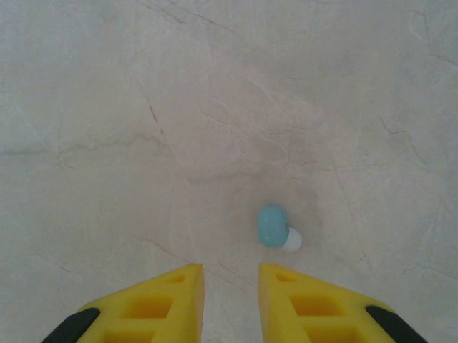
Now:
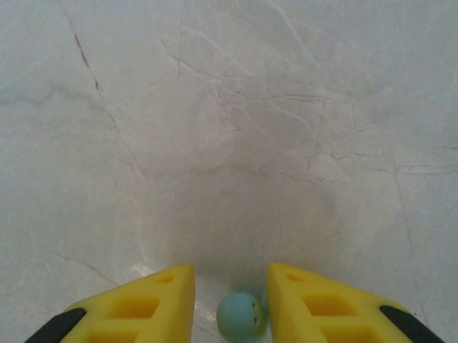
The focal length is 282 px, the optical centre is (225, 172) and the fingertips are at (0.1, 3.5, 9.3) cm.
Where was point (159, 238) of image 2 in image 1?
[199, 221]
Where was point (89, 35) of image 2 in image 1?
[158, 105]
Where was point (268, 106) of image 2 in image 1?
[259, 138]
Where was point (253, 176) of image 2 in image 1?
[254, 178]
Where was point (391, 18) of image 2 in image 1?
[321, 87]
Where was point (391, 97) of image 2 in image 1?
[326, 129]
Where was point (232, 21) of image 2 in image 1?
[236, 94]
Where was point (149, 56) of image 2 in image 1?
[191, 115]
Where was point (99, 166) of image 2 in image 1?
[162, 179]
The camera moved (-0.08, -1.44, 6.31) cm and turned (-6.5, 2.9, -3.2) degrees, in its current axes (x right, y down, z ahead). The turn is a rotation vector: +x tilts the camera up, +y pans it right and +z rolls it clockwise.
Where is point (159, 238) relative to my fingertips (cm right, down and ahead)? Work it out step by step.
Match in image 1: (199, 221)
Lens distortion: small
Corrected for the turn = (199, 221) rotated by (6.5, -2.9, 3.2) degrees = (183, 187)
Shift in y = 187 - 238 = -51 px
Pixels from centre = 187 - 172 = 15 px
Depth = (focal length * move down - pixels from centre * move ahead) / shift = (282 * (-1.44) - 15 * 6.31) / (-51) = (-406.08 - 94.65) / (-51) = -500.73 / (-51) = 9.8 cm
Right of the camera = (x - centre x) * depth / focal length = (159 - 225) * 9.8 / 282 = -2.3 cm
Down from the camera = (y - centre y) * depth / focal length = (238 - 172) * 9.8 / 282 = 2.3 cm
Offset = (right, down, depth) - fingertips = (-2.3, 2.3, 9.8) - (0.1, 3.5, 9.3) = (-2.4, -1.2, 0.5) cm
Is that point where the fingertips would close? maybe
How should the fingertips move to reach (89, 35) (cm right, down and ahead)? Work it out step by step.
Match in image 1: (158, 105)
Lens distortion: small
Corrected for the turn = (158, 105) rotated by (6.5, -2.9, 3.2) degrees = (145, 65)
Shift in x = 145 - 89 = 56 px
Pixels from centre = 145 - 225 = -80 px
Depth = (focal length * move right - pixels from centre * move ahead) / shift = (282 * (-0.08) - (-80) * 6.31) / 56 = (-22.56 - (-504.8)) / 56 = 482.24 / 56 = 8.6 cm
Right of the camera = (x - centre x) * depth / focal length = (89 - 225) * 8.6 / 282 = -4.1 cm
Down from the camera = (y - centre y) * depth / focal length = (35 - 172) * 8.6 / 282 = -4.2 cm
Offset = (right, down, depth) - fingertips = (-4.1, -4.2, 8.6) - (0.1, 3.5, 9.3) = (-4.2, -7.7, -0.7) cm
Is that point where the fingertips would close? no
